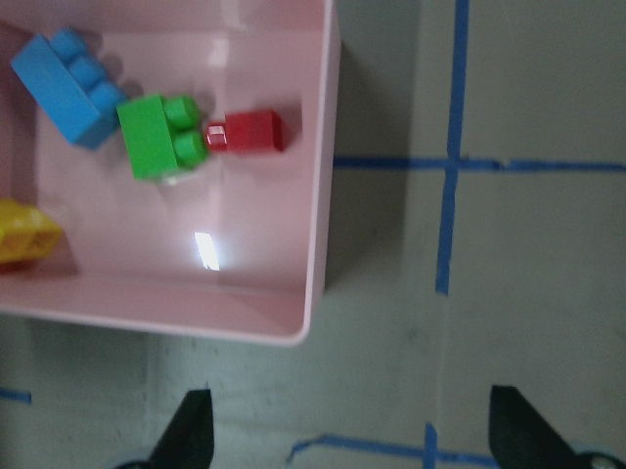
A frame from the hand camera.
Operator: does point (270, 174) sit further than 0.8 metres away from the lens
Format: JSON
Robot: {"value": false}
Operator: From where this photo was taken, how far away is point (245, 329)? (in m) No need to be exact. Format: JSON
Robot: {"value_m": 0.29}
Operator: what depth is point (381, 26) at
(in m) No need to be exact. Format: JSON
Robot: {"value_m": 0.36}
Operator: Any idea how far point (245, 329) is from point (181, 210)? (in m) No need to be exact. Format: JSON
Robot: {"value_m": 0.15}
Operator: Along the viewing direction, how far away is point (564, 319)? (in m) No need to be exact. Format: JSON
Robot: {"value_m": 0.34}
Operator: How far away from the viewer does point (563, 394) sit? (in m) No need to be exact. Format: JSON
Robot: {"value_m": 0.35}
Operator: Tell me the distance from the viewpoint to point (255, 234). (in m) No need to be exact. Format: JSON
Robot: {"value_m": 0.38}
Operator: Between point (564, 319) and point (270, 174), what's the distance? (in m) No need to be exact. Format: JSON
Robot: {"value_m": 0.26}
